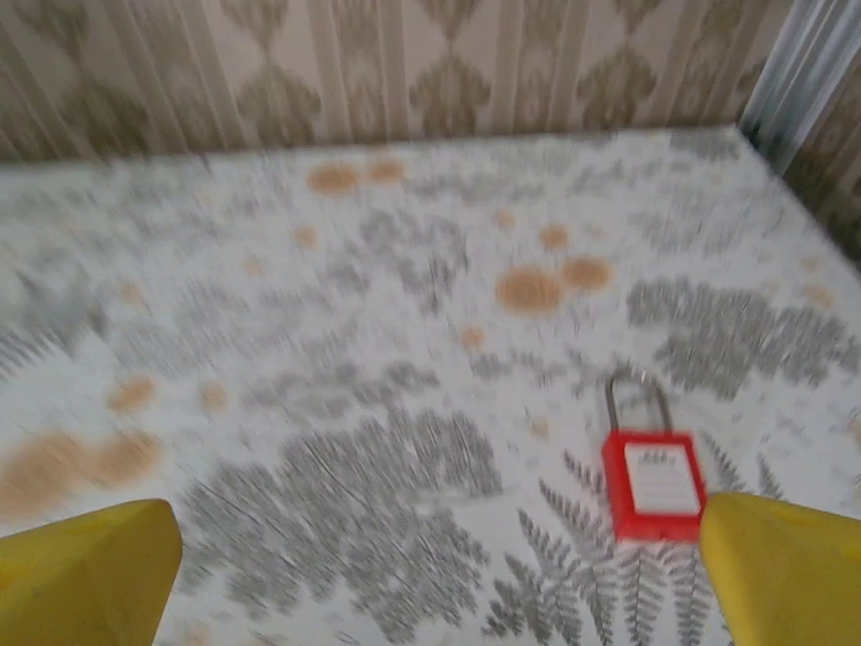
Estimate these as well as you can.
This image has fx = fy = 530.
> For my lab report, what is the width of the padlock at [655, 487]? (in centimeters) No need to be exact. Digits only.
4
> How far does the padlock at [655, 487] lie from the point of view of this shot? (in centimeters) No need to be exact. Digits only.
23
